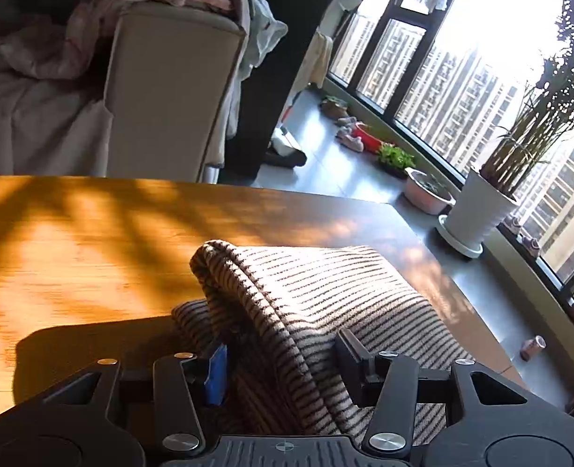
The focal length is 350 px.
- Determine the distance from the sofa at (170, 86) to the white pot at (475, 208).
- 155 cm.
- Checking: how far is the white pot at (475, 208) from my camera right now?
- 159 cm.
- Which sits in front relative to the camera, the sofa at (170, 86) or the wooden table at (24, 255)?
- The wooden table.
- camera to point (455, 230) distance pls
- 171 cm.
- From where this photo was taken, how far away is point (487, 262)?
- 175 cm.
